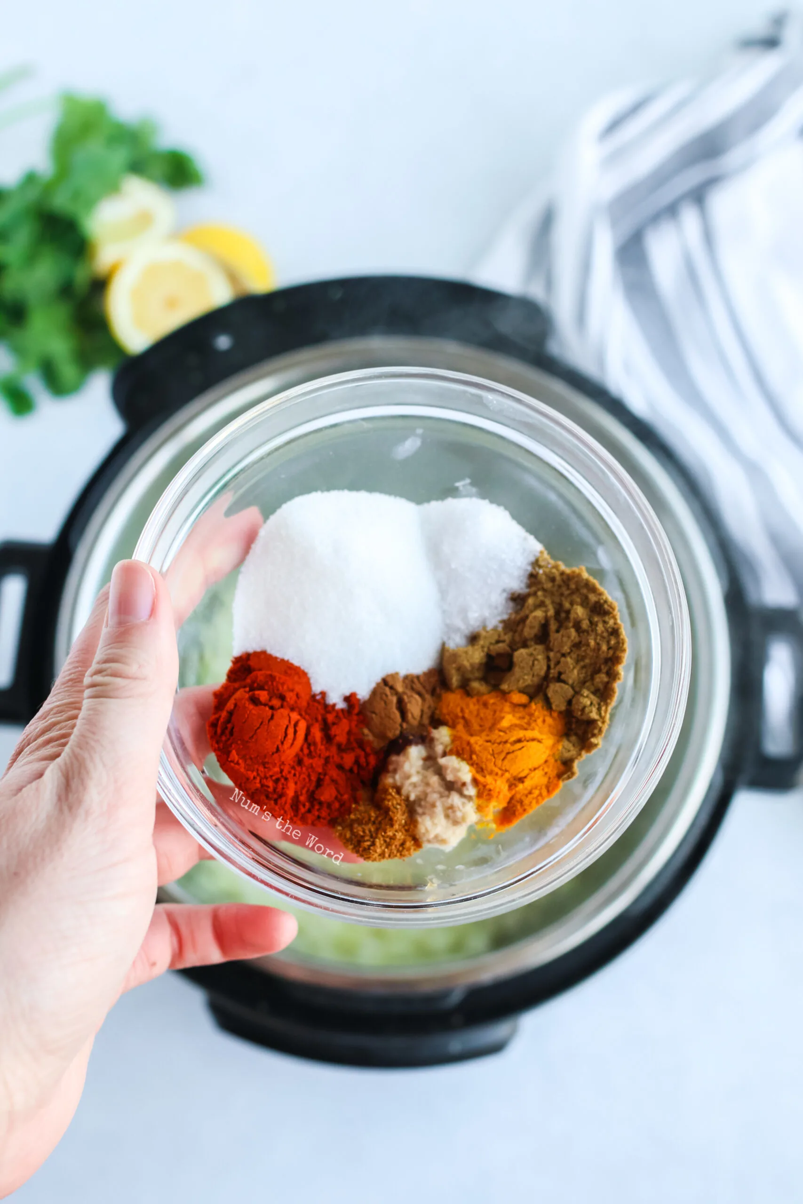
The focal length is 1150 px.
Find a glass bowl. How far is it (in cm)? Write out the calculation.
Pixel: (419, 465)
Endpoints: (352, 373), (496, 913)
Size in the image = sqrt((496 - 352)^2 + (913 - 373)^2) = 559 px
True size ≈ 17.3 cm
Distance = focal length * true size / size in the image = 1150 * 17.3 / 559 = 35.6 cm
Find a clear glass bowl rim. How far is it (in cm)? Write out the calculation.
Pixel: (519, 883)
Endpoints: (399, 368), (466, 921)
Size in the image = sqrt((466 - 399)^2 + (921 - 368)^2) = 557 px
True size ≈ 16.4 cm
Distance = focal length * true size / size in the image = 1150 * 16.4 / 557 = 33.9 cm
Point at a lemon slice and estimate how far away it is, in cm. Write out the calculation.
Pixel: (162, 291)
Endpoints: (107, 320), (218, 264)
Size in the image = sqrt((218 - 107)^2 + (320 - 264)^2) = 124 px
True size ≈ 4.7 cm
Distance = focal length * true size / size in the image = 1150 * 4.7 / 124 = 43.6 cm
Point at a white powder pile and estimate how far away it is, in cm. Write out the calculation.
Pixel: (376, 584)
Endpoints: (234, 613), (537, 550)
Size in the image = sqrt((537 - 234)^2 + (613 - 550)^2) = 309 px
True size ≈ 9.2 cm
Distance = focal length * true size / size in the image = 1150 * 9.2 / 309 = 34.2 cm
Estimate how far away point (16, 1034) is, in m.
0.30
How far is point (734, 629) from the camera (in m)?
0.37
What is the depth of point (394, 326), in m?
0.38
